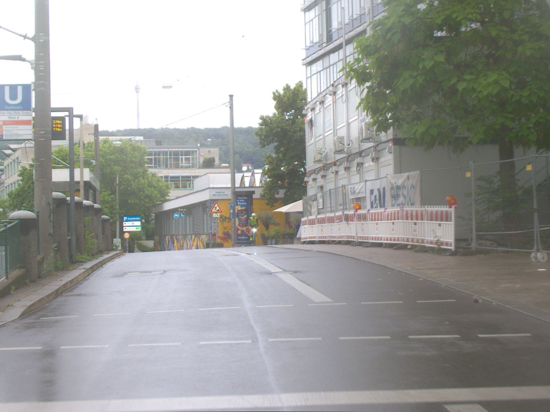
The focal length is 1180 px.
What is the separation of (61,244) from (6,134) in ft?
7.98

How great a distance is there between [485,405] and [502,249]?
18.8m

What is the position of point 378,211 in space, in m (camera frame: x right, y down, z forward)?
(3.06, 0.15, 34.93)

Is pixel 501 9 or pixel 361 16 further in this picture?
pixel 361 16

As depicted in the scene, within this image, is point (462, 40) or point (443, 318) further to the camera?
point (462, 40)

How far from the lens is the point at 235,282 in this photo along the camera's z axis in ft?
67.5

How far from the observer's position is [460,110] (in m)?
27.6

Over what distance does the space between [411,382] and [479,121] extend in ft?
60.5

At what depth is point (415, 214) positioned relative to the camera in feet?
99.2

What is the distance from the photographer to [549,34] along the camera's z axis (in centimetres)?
2674

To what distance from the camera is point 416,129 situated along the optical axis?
28086 millimetres

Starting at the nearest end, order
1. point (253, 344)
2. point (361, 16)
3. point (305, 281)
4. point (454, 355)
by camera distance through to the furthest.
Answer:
point (454, 355) → point (253, 344) → point (305, 281) → point (361, 16)

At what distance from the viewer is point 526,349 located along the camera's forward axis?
11570 mm

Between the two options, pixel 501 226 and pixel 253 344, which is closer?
pixel 253 344

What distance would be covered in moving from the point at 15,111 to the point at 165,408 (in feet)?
52.5

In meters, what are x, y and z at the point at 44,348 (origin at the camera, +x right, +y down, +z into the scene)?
(-2.30, 1.42, 11.73)

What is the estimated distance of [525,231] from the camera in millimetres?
27577

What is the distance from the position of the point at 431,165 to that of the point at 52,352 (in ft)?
73.5

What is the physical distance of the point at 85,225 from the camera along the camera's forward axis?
28068mm

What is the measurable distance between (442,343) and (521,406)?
334cm

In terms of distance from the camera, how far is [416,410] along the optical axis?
8.17 metres

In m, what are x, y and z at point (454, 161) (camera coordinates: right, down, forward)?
(4.99, -1.22, 32.80)

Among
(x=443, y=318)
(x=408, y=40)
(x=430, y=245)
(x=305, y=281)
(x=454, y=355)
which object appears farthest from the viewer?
(x=430, y=245)
